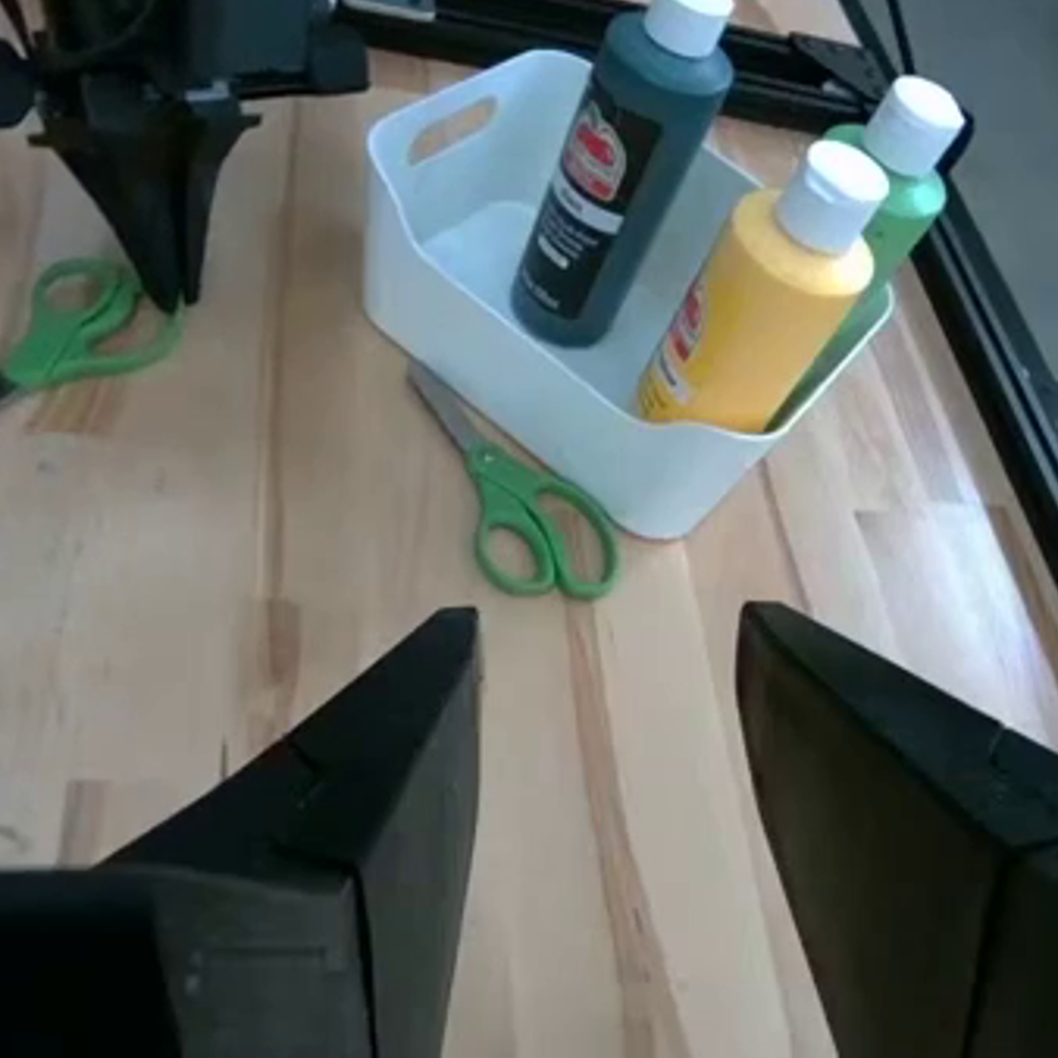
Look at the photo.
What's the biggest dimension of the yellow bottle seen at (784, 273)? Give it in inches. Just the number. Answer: 4.0
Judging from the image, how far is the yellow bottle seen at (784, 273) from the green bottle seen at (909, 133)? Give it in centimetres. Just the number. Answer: 8.2
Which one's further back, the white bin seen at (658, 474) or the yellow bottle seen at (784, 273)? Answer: white bin
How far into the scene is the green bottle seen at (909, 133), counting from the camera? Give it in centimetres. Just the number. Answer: 34.2
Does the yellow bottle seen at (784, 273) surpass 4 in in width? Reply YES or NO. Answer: NO
